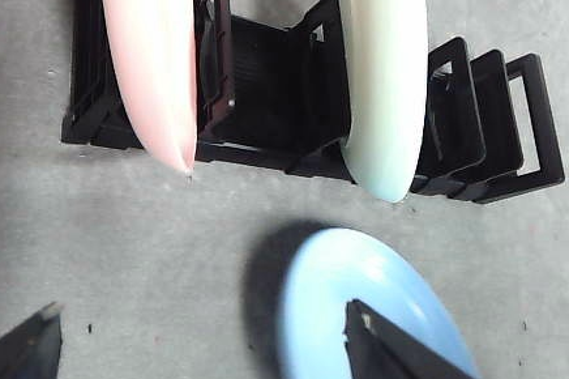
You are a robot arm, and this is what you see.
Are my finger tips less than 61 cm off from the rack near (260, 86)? yep
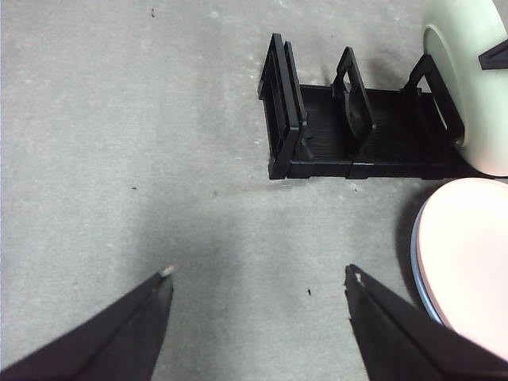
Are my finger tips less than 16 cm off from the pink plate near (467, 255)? nope
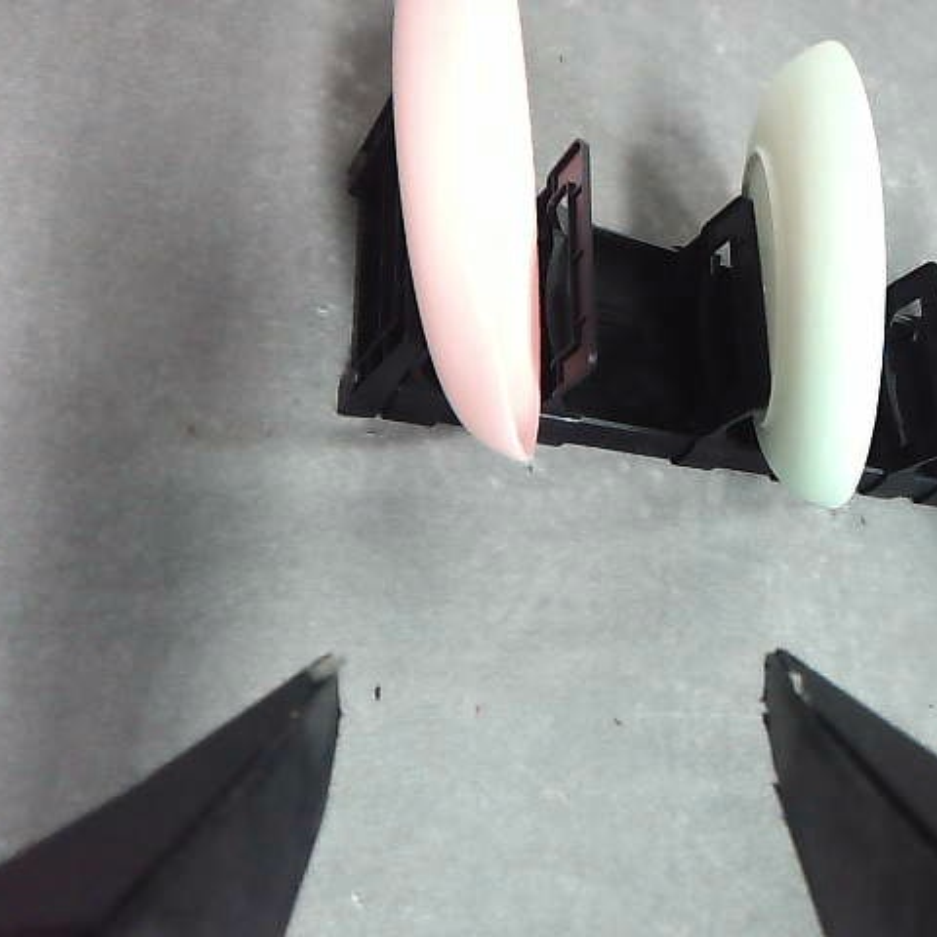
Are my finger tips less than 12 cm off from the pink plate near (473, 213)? nope
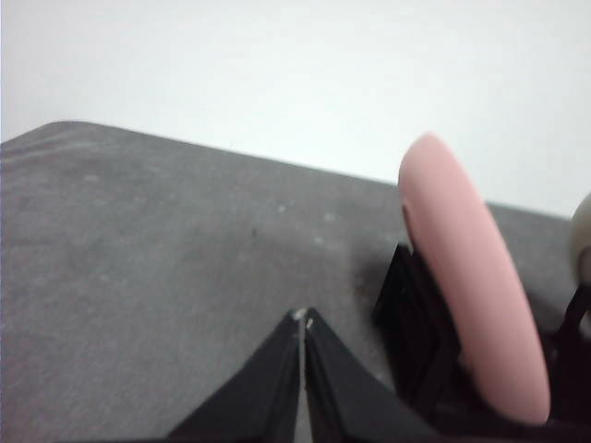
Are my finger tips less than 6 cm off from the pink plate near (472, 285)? nope
